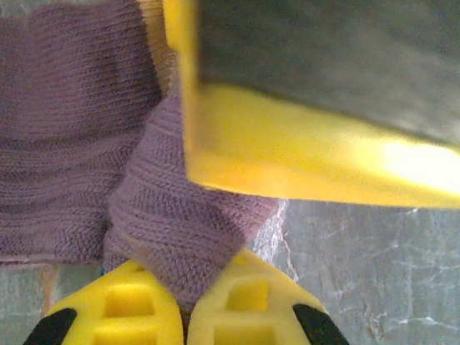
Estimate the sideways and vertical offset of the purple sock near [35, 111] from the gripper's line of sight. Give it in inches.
I'd say 2.0 in left and 1.4 in up.
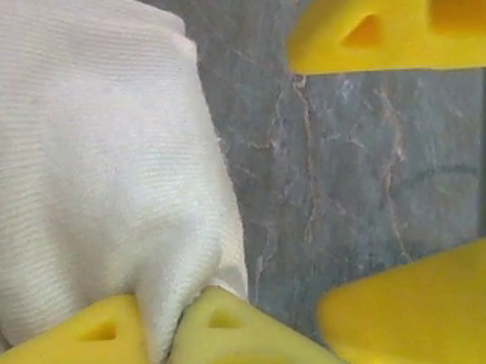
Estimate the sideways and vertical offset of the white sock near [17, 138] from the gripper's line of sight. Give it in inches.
I'd say 0.9 in left and 1.2 in up.
